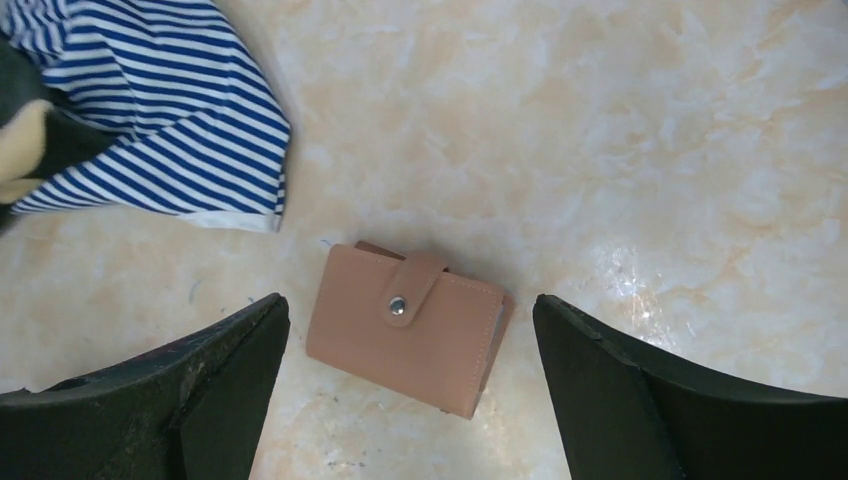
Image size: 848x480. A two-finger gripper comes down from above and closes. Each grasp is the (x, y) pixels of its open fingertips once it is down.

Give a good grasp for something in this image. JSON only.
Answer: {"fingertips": [[396, 395], [457, 258]]}

